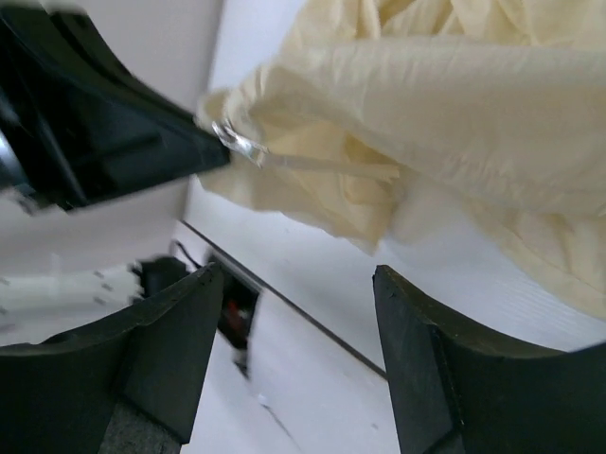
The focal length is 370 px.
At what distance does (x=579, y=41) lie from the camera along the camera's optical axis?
23.2 cm

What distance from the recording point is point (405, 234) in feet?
1.139

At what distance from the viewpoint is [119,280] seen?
19.36 inches

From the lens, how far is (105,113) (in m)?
0.182

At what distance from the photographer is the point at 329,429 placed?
0.401 m

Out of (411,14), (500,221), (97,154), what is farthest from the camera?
(411,14)

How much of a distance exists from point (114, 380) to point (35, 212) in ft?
0.524

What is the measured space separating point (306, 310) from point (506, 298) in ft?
0.796

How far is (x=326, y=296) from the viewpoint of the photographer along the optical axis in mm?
428

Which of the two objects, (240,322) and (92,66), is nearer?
(92,66)

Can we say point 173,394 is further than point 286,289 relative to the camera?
No

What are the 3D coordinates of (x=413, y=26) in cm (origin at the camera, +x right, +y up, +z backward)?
(9.1, 17.6, -32.7)

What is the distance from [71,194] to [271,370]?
14.92 inches

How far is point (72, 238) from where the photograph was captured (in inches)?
28.13

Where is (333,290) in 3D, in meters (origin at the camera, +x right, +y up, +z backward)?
(0.025, -0.075, -0.419)

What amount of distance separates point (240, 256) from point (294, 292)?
0.509ft

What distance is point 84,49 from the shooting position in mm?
194
